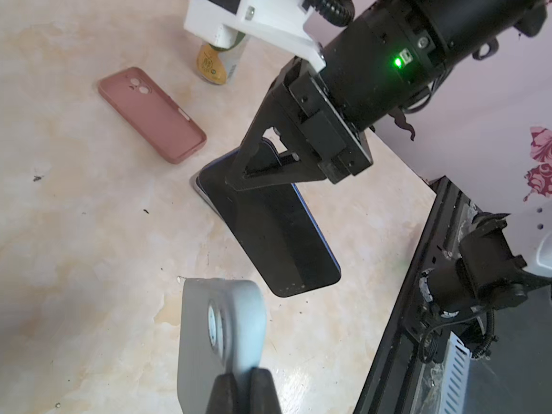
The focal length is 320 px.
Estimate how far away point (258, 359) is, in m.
0.095
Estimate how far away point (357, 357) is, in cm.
39.6
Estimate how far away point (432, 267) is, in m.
0.522
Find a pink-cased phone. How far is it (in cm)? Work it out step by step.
Location: (129, 89)
Opposite edges: (114, 74), (192, 153)
Size in the image = √((192 - 114)² + (153 - 74)²) = 111 px
Physical size ≈ 15.5 cm
Depth = focal length · physical size / size in the image = 320 · 15.5 / 111 = 44.7 cm
